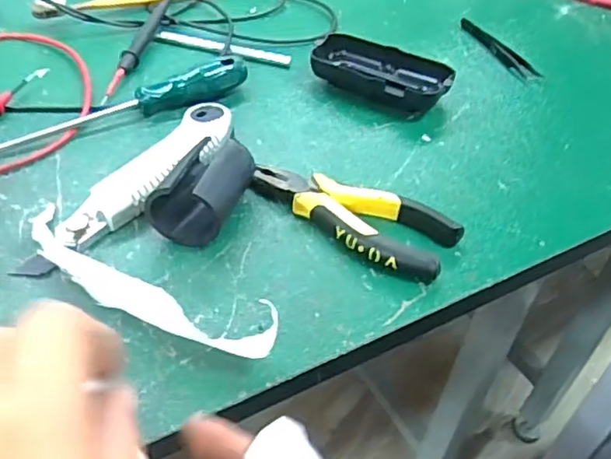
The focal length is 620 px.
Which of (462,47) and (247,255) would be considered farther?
(462,47)

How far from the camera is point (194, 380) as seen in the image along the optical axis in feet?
0.971

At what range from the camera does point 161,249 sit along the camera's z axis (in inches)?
14.11

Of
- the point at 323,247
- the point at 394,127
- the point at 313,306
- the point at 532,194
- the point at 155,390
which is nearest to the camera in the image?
the point at 155,390

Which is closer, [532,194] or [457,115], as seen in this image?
[532,194]

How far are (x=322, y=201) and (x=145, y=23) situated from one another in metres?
0.274

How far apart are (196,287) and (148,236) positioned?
0.171 ft

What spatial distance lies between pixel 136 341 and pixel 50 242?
0.293 feet

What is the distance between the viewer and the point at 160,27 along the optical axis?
1.805 ft

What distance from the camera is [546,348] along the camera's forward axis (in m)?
1.041

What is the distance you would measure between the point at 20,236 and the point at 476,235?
10.72 inches

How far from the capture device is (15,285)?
33.2cm

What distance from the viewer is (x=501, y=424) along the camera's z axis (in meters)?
1.155

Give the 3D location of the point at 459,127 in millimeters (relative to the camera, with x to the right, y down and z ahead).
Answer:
(117, -77, 468)

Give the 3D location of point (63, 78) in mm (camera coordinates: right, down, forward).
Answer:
(-190, -119, 484)

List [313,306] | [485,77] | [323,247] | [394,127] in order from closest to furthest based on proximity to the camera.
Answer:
1. [313,306]
2. [323,247]
3. [394,127]
4. [485,77]

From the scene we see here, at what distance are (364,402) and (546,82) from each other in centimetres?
75.7

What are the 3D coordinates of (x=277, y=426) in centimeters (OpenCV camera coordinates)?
(-1.1, 7.6, 23.8)

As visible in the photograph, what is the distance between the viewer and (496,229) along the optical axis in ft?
1.268

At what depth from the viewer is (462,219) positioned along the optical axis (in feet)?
1.285

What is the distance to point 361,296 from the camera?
13.35 inches

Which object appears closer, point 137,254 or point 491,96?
point 137,254

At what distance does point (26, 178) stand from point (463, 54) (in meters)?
0.378
